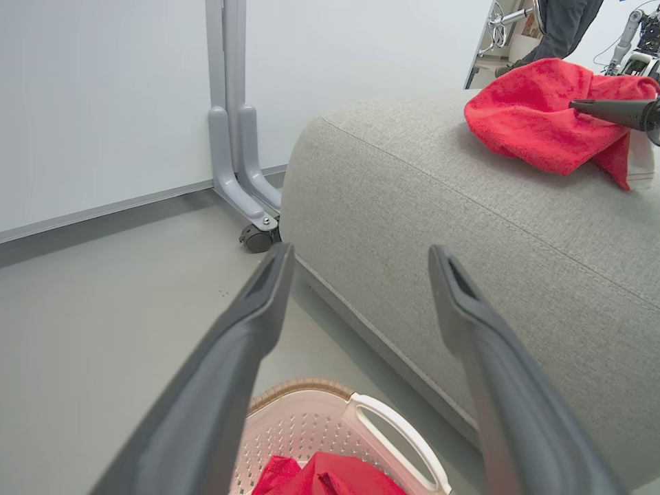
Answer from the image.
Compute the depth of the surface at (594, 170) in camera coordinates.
0.340 metres
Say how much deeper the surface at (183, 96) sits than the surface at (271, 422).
0.276 metres
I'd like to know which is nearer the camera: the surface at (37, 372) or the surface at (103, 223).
the surface at (37, 372)
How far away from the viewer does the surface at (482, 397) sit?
0.069 metres
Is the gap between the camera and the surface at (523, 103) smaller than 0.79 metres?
yep
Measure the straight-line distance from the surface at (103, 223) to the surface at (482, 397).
0.812 metres
